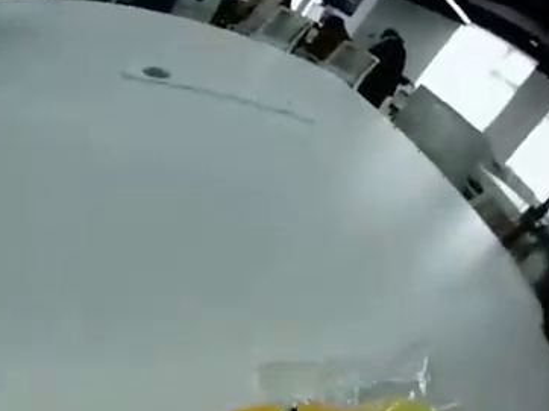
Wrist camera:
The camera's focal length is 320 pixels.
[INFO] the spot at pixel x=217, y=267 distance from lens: 19 centimeters
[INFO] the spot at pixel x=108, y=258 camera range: 15 centimeters
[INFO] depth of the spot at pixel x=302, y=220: 27 centimeters
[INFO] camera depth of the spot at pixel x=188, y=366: 13 centimeters
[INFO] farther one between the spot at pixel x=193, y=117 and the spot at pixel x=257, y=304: the spot at pixel x=193, y=117
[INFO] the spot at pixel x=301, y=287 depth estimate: 20 centimeters
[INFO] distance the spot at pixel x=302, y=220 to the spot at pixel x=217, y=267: 10 centimeters
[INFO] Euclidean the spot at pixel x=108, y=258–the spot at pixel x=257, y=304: 9 centimeters
